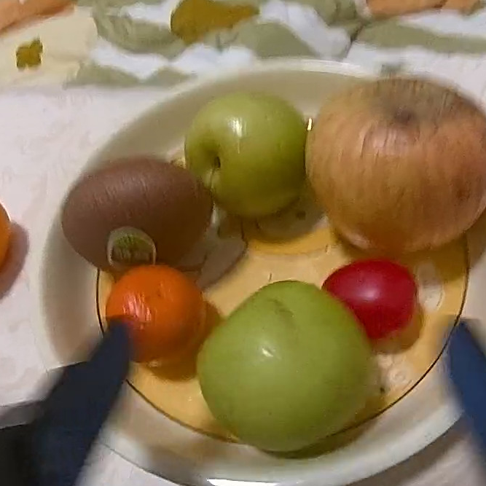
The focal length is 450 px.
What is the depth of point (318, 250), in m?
0.188
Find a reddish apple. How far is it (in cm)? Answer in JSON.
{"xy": [401, 165], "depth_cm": 13.5}
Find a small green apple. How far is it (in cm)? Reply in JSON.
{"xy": [248, 154], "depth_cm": 16.9}
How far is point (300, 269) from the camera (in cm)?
18.4
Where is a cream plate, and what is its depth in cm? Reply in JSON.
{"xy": [81, 292], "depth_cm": 17.6}
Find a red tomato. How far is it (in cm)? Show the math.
Location: (371, 296)
Opposite edges: (351, 262), (407, 324)
Apparent size = sqrt((407 - 351)^2 + (324 - 262)^2) = 84 px
True size ≈ 2.9 cm
Distance from the camera = focal length * true size / apparent size = 450 * 2.9 / 84 = 15.5 cm
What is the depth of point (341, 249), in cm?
18.7
